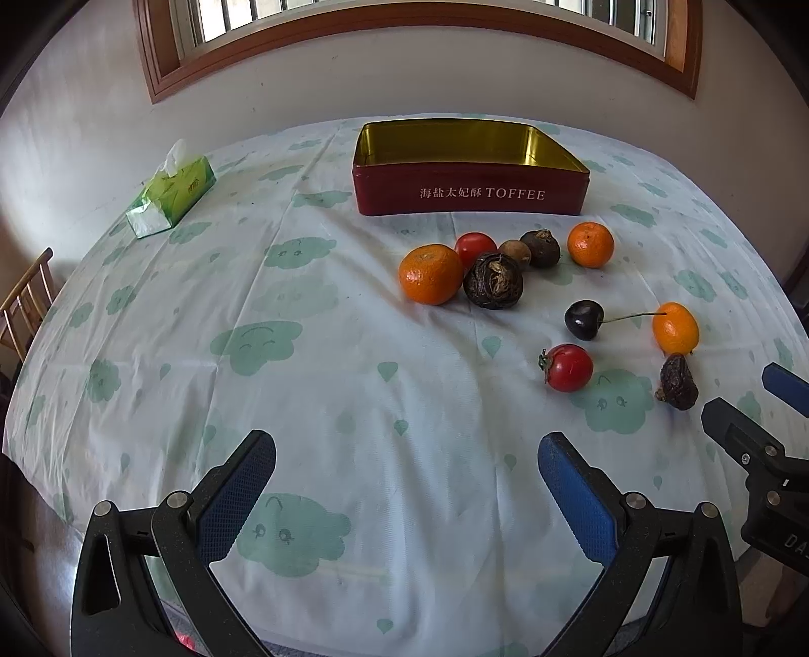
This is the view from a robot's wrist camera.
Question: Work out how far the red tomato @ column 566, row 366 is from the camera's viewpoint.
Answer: around 15.0 cm

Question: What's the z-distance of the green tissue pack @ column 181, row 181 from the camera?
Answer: around 31.8 cm

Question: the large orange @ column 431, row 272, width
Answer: around 4.1 cm

